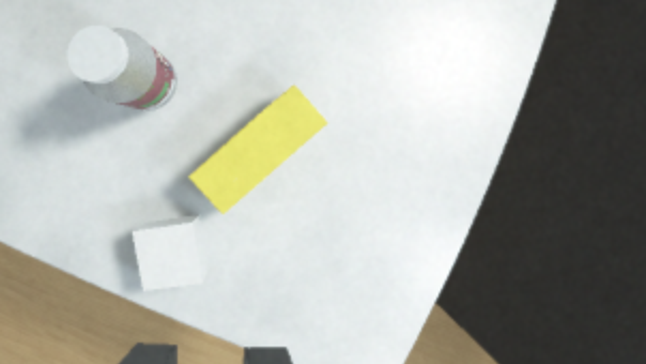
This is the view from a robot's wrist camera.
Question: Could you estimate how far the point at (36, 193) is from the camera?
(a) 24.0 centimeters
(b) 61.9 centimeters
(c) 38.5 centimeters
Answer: c

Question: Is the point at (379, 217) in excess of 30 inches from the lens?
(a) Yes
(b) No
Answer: b

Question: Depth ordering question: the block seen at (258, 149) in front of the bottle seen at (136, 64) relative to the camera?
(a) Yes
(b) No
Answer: b

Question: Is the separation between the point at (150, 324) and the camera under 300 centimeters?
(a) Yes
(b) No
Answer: a

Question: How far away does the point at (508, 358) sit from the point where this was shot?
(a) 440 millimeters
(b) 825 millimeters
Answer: b

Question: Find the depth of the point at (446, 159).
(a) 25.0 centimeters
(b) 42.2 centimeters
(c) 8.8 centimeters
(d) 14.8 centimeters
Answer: b

